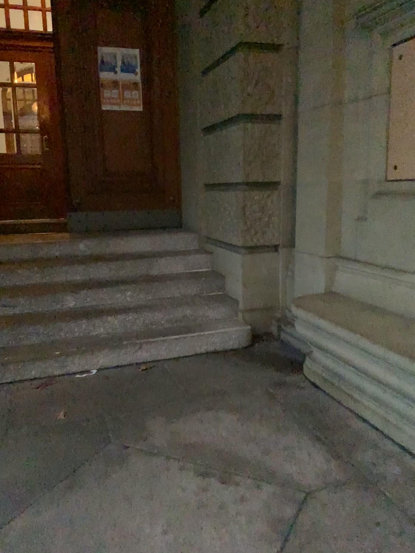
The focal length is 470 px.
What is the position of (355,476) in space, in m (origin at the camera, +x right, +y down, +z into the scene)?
(0.63, 0.85, 2.02)

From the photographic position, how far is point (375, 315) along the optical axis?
2.69 m

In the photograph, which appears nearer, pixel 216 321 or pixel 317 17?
pixel 317 17

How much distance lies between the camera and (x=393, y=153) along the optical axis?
108 inches

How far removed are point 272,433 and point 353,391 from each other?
55 centimetres

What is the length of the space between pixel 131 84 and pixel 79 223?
155 centimetres

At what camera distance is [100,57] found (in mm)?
4778

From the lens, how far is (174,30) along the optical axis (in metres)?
4.83

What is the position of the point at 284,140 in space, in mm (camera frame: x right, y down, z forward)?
(609, -1084, 3753)

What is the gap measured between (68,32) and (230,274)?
9.56 ft

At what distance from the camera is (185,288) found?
162 inches

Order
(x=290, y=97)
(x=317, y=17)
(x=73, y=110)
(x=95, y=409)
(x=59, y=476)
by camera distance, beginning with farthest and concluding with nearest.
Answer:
(x=73, y=110)
(x=290, y=97)
(x=317, y=17)
(x=95, y=409)
(x=59, y=476)

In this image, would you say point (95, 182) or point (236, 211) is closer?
point (236, 211)

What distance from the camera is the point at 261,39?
3.56 meters

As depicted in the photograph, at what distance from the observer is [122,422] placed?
2552 mm

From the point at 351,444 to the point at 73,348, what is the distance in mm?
2034

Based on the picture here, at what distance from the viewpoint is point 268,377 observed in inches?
123

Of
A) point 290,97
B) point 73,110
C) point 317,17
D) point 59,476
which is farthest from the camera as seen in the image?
point 73,110

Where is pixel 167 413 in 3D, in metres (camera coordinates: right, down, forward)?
(-0.22, 0.76, 2.64)

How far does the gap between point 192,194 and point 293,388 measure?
2.66 meters

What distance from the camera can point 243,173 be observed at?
374 centimetres

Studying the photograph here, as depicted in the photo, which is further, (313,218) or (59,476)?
(313,218)

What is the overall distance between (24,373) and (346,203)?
2.45 m
